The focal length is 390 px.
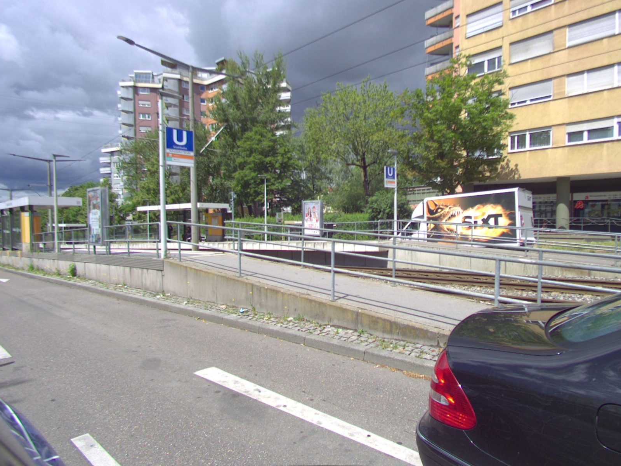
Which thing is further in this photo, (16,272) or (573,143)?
(573,143)

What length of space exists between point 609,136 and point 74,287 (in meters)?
26.3

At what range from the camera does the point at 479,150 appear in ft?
77.0

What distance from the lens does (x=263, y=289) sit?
22.0 feet

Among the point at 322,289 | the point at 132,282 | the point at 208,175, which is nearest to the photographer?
the point at 322,289

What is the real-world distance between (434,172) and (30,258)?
22019 mm

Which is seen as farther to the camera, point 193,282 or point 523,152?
point 523,152

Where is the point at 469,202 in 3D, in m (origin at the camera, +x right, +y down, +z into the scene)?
(7.26, -1.35, 17.31)

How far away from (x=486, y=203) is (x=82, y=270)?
16247 millimetres

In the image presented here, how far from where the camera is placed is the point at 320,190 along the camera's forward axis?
6465 cm

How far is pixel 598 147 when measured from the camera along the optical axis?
68.4 ft

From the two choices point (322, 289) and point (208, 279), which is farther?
point (208, 279)

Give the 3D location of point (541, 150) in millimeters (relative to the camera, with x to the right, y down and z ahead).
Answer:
(14079, -4870, 22996)

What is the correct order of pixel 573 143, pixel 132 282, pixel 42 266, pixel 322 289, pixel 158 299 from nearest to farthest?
pixel 322 289 → pixel 158 299 → pixel 132 282 → pixel 42 266 → pixel 573 143

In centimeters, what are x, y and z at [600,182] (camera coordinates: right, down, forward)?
(1867, -316, 2415)

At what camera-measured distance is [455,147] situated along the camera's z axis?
78.9ft

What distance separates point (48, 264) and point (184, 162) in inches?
453

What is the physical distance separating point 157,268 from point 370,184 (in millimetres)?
35259

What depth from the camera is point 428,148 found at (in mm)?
22876

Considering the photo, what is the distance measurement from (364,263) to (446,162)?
29.6 ft

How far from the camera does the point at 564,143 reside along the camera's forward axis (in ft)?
72.8

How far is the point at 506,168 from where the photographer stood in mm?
24535

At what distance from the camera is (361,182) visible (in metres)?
43.1
